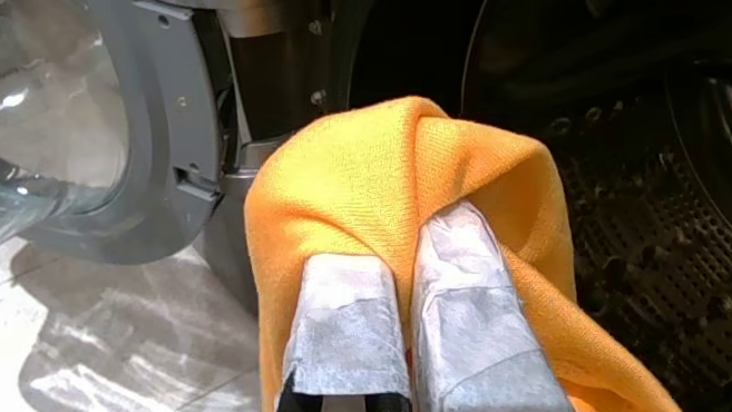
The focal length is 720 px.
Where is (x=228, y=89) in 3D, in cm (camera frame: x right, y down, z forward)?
(-9.0, -7.6, 46.9)

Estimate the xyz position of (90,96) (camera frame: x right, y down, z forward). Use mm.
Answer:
(-215, -86, 555)

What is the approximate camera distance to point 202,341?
3.272ft

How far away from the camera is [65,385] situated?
0.960m

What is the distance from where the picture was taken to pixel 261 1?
0.433 meters

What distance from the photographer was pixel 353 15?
1.398ft

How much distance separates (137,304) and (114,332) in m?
0.054

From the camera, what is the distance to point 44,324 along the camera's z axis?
1.018 meters

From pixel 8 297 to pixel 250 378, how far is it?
401mm

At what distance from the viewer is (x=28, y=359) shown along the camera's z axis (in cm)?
98.5

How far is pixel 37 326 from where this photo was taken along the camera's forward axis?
101.5cm

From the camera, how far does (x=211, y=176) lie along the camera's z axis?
0.516m

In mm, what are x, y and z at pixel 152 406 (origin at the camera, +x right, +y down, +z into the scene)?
(-286, 269, 938)

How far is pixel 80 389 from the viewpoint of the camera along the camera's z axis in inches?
37.59
